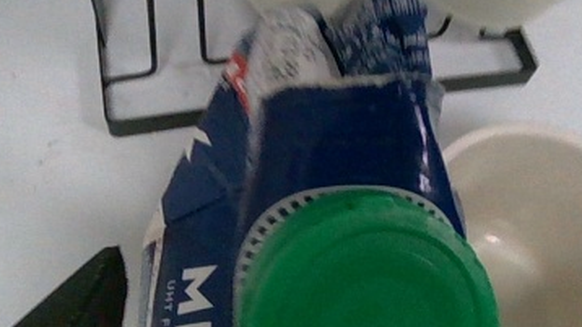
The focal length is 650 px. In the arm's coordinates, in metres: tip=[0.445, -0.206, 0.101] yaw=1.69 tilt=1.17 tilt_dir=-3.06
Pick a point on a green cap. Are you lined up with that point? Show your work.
Green cap: pixel (369, 326)
Where the gripper would land if lowered vertically: (343, 254)
Gap right in the image ≈ -0.003 m
Gap up in the image ≈ -0.020 m
Image right, in the arm's axes = (cos(yaw), sin(yaw)) = (cos(1.69), sin(1.69)) = (-0.119, 0.993)
Image up, in the arm's axes = (-sin(yaw), cos(yaw)) = (-0.993, -0.119)
Move = gap right * image right + gap up * image up = -0.003 * (-0.119, 0.993) + (-0.020) * (-0.993, -0.119) = (0.020, -0.001) m
Goal = tip + move = (0.445, -0.206) + (0.020, -0.001) = (0.465, -0.207) m
Length of the move = sqrt(0.020^2 + (-0.001)^2) = 0.02002 m
Lined up (within 0.02 m)? 0.02002 >= 0.02, so no
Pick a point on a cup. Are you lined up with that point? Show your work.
Cup: pixel (561, 230)
Where the gripper would land if lowered vertically: (343, 254)
Gap right in the image ≈ 0.117 m
Gap up in the image ≈ 0.078 m
Image right, in the arm's axes = (cos(yaw), sin(yaw)) = (cos(1.69), sin(1.69)) = (-0.119, 0.993)
Image up, in the arm's axes = (-sin(yaw), cos(yaw)) = (-0.993, -0.119)
Move = gap right * image right + gap up * image up = 0.117 * (-0.119, 0.993) + 0.078 * (-0.993, -0.119) = (-0.091, 0.107) m
Goal = tip + move = (0.445, -0.206) + (-0.091, 0.107) = (0.354, -0.099) m
Length of the move = sqrt((-0.091)^2 + 0.107^2) = 0.140 m
Lined up (within 0.02 m)? 0.140 >= 0.02, so no
